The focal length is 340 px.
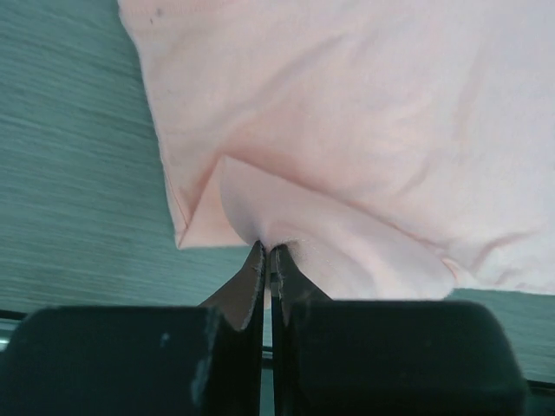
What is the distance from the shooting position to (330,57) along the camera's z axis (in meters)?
0.21

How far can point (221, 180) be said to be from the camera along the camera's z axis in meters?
0.21

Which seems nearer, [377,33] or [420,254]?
[377,33]

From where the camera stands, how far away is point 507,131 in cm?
25.6

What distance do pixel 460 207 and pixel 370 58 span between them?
0.14 metres

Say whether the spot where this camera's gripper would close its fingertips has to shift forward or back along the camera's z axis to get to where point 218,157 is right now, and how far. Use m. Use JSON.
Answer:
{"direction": "forward", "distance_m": 0.064}

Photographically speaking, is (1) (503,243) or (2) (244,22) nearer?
(2) (244,22)

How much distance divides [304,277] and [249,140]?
0.13 m

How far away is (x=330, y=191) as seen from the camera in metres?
0.24

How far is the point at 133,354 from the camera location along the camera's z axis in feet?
0.10

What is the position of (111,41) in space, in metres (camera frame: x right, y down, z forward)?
(-0.091, -0.092, 0.183)

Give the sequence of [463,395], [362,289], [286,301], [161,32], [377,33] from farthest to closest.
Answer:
[362,289] > [377,33] > [161,32] > [286,301] > [463,395]

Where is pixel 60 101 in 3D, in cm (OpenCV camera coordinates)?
(-12.0, -6.0, 18.5)

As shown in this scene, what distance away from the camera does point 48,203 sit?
0.20 m

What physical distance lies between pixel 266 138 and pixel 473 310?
19.2 centimetres

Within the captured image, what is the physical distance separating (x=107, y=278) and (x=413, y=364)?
0.743 ft

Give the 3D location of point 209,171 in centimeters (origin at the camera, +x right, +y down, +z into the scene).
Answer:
(-4.3, -2.4, 21.4)

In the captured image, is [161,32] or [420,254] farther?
[420,254]

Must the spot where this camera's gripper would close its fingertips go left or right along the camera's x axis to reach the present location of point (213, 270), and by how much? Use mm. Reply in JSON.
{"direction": "left", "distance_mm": 41}

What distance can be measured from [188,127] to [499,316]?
1.041 feet

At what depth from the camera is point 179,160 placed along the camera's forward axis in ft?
0.68

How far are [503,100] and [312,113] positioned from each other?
14.8 cm

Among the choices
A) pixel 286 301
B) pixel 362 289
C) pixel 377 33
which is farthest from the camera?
pixel 362 289

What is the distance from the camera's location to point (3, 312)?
21.0 cm

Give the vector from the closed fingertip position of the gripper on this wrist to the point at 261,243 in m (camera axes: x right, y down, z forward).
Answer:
(-0.004, -0.003, 0.003)

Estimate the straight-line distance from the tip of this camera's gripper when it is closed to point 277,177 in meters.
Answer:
0.08

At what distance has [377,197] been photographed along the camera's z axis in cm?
24.7
